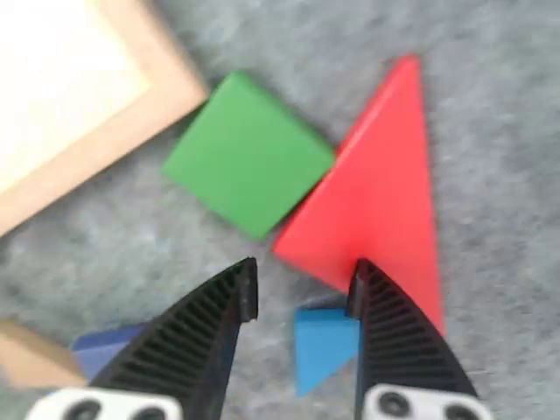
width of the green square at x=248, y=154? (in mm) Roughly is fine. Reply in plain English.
Probably around 36mm.
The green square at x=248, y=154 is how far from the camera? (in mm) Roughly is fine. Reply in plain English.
Somewhere near 106mm.
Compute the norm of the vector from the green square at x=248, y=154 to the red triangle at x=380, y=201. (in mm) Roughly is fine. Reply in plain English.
That's roughly 41mm.
